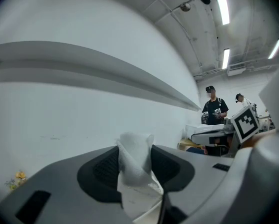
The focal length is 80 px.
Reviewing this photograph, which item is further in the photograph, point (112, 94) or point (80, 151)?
point (112, 94)

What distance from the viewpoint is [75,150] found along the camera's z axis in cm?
29.7

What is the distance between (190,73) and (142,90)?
8.857 feet

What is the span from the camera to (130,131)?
55.6 centimetres

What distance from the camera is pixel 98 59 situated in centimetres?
32.9

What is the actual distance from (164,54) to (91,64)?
93.3 centimetres

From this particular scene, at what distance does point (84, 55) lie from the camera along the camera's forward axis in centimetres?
27.8

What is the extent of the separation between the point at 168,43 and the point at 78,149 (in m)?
2.085

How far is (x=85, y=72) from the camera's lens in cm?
36.9

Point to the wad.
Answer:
[133, 168]

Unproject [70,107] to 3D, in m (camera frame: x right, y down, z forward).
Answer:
(-0.365, -0.019, 0.306)

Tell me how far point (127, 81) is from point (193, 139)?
1.907ft

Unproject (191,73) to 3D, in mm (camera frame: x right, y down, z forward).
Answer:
(2175, -1566, 2619)

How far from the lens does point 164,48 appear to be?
0.910 metres

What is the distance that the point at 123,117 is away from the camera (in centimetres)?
53.1

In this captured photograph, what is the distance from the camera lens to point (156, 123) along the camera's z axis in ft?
2.613

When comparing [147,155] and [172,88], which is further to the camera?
[172,88]

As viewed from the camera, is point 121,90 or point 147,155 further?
point 121,90
